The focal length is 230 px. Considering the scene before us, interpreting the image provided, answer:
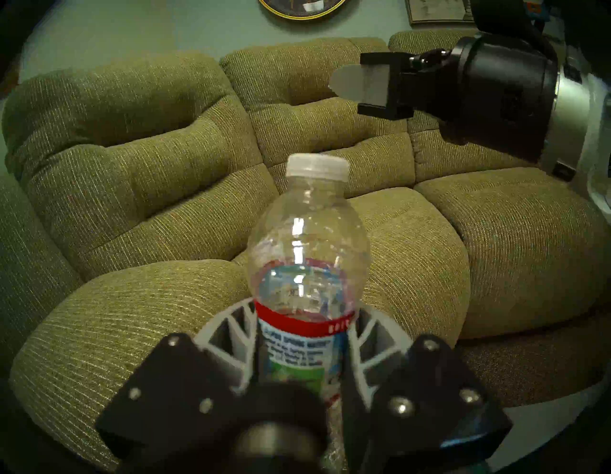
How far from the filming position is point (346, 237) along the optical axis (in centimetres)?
9.7

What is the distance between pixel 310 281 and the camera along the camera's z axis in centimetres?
8.9

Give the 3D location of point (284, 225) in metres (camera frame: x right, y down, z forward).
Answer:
(-0.008, -0.004, 0.096)

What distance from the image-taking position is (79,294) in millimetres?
316

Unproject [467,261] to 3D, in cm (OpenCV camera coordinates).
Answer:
(38.6, 6.0, 51.2)

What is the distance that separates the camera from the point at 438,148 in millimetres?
891

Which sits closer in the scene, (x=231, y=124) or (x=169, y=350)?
(x=169, y=350)

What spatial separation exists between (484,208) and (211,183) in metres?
0.768

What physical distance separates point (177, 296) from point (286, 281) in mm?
228

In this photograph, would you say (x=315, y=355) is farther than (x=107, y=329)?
No

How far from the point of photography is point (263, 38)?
120.5cm

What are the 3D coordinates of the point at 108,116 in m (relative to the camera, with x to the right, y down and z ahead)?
(-0.466, -0.285, 0.463)

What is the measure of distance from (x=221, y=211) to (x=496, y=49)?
2.106ft

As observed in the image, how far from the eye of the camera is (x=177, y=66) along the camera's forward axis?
610 mm

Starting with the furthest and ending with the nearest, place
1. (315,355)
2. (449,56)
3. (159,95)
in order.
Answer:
(159,95), (449,56), (315,355)

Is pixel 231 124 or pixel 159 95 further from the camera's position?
pixel 231 124

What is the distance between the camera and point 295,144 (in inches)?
32.77

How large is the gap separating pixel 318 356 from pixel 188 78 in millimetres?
835

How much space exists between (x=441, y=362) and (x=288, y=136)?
85.5 centimetres

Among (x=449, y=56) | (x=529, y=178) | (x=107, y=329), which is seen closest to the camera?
(x=449, y=56)

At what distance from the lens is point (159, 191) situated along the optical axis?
1.785ft

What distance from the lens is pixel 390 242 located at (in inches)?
20.20

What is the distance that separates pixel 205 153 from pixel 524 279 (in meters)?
0.920
